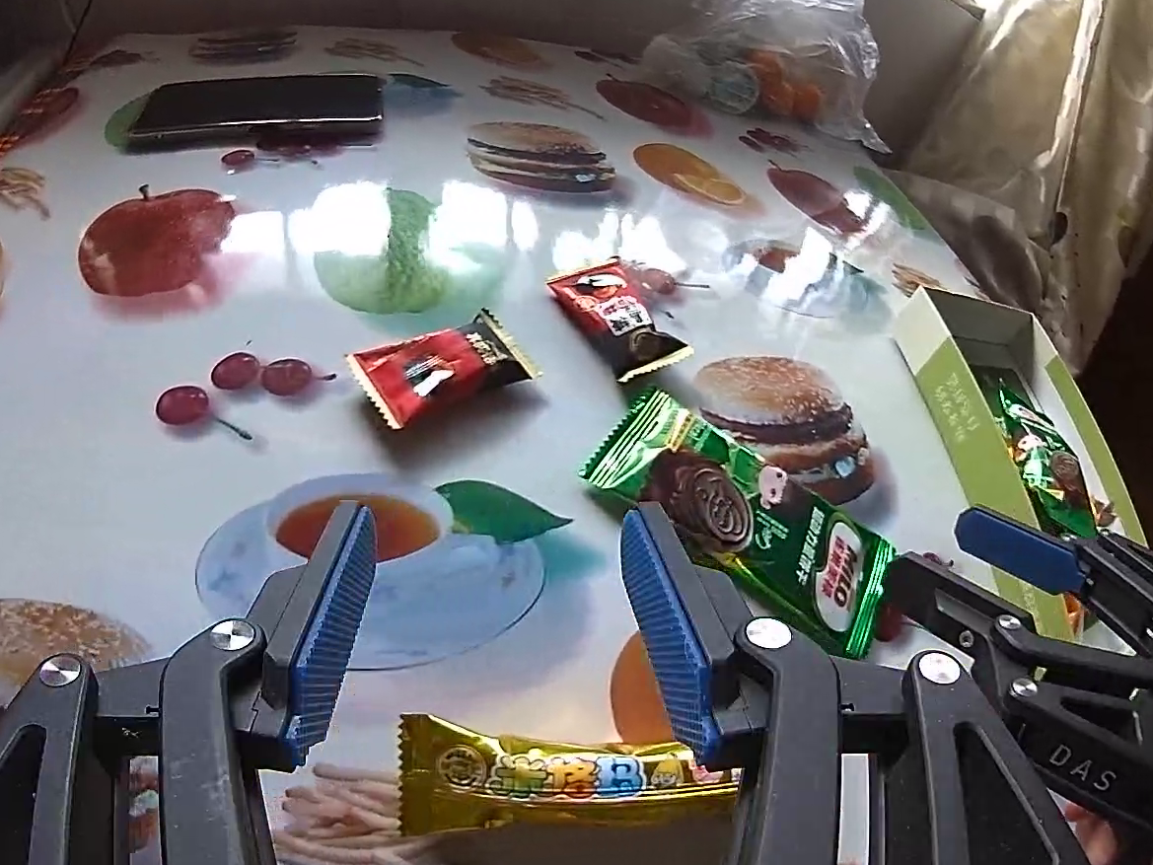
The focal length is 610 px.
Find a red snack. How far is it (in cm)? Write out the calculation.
Pixel: (434, 371)
Endpoints: (430, 333), (457, 403)
Size in pixels = sqrt((457 - 430)^2 + (403 - 333)^2) = 75 px
True size: about 2.8 cm
Depth = focal length * true size / size in pixels = 610 * 2.8 / 75 = 22.8 cm
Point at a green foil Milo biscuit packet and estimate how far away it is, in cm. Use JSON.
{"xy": [741, 518], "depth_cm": 19.7}
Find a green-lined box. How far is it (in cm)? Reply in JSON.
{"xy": [943, 330], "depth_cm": 25.9}
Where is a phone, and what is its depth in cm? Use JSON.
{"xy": [269, 108], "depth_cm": 33.0}
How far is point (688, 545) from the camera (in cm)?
19.7
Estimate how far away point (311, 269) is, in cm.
25.8
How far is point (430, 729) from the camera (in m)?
0.136
